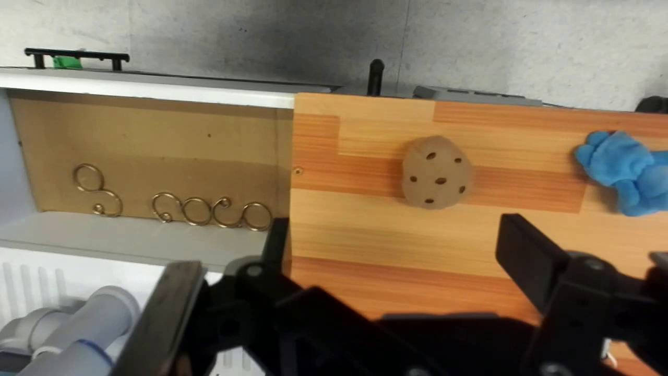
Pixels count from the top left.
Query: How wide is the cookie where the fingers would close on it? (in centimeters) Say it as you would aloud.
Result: Five centimetres
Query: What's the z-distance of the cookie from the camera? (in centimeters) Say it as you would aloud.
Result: Twenty-eight centimetres
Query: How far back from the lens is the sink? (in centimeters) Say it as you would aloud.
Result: Forty-one centimetres
